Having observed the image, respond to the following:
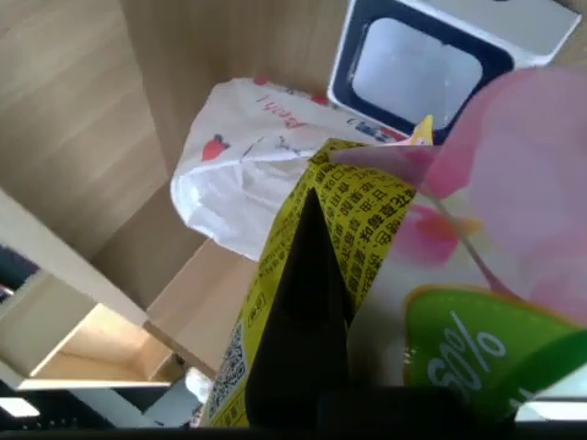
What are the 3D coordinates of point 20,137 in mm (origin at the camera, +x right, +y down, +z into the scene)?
(-296, -90, 447)

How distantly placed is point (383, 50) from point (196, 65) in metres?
0.322

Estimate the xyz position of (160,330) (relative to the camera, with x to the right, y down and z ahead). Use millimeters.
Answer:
(-242, 203, 742)

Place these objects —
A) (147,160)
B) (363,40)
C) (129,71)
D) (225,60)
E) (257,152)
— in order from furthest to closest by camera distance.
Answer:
(147,160) > (129,71) > (225,60) > (257,152) > (363,40)

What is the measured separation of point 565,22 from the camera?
198mm

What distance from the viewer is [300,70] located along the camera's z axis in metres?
0.362

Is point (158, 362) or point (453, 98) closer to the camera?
point (453, 98)

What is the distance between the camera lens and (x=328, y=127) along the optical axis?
33.5 centimetres

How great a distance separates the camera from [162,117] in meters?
0.638

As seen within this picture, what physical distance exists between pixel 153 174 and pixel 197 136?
36.6cm

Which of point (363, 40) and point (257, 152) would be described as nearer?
point (363, 40)

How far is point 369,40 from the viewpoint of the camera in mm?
214

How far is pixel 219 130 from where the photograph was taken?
0.378 meters

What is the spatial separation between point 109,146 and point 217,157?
30.2cm

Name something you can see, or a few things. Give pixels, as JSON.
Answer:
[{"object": "pouch", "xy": [577, 208]}]

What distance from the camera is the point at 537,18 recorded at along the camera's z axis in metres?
0.197

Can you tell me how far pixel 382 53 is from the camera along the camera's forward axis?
0.216 meters

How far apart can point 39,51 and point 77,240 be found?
13.20 inches
